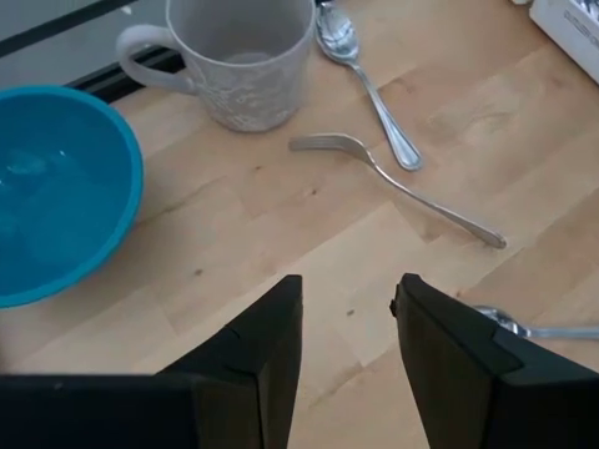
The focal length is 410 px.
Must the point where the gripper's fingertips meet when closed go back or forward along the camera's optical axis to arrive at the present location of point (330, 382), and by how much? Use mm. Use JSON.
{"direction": "forward", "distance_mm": 175}

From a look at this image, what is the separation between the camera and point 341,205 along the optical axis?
331 mm

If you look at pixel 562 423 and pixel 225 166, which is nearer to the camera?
pixel 562 423

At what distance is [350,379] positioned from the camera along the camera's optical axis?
0.934 ft

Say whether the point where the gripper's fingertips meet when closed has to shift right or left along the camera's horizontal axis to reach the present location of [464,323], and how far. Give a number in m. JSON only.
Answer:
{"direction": "right", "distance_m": 0.018}

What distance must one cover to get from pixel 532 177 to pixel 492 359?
0.34 meters

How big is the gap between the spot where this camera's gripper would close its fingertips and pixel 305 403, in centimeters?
19.9

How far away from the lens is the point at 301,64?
0.29 meters

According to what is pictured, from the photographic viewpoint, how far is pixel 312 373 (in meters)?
0.29

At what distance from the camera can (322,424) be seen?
274mm

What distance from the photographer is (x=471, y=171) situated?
0.35 meters

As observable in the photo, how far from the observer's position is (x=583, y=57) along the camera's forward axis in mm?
374

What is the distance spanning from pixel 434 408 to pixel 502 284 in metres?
0.27

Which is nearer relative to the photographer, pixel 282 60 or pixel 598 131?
pixel 282 60

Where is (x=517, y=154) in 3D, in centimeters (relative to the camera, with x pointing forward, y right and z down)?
(35.4, 19.4, -6.3)

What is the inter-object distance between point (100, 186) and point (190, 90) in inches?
4.14

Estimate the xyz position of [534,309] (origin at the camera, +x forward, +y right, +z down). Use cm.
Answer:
(30.5, 18.2, 6.6)

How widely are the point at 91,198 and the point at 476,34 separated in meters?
0.39

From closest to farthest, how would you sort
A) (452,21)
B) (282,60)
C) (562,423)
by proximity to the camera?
(562,423) < (282,60) < (452,21)

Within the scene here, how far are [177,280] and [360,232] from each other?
0.477 feet

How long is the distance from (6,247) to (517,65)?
0.47 meters

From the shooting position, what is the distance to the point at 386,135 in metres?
0.36

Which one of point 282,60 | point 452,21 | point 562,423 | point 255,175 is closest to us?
point 562,423

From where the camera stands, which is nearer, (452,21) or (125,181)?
(125,181)

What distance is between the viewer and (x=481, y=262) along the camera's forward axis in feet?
1.04

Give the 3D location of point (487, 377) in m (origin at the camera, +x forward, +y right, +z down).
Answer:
(0.061, 0.029, 0.024)

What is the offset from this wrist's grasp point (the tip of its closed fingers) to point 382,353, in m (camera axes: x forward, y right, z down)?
(0.183, 0.047, 0.074)
